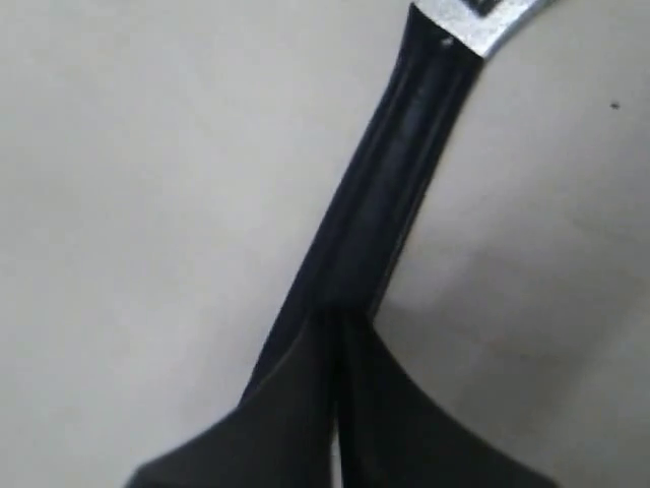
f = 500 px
Query: Distance of the point at (566, 317) relative to the point at (411, 142)? No need to be exact.
Result: My estimate is 2in.
Query: Find the distance between the point at (411, 142) and the camera. No need to be exact.
Result: Maybe 5in.
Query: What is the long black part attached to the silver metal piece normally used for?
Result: It looks like a handle, which is normally used for holding the item.
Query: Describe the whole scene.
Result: A long black item with a silver metal end lies diagonally on a pale, mostly plain surface, with the metal end partly cut off at the top right. Dark, blurry gripper fingers reach in from the bottom edge and overlap its lower part. There is a small dark speck on the surface to the right.
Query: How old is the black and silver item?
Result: I can't tell how old it is from this photo.
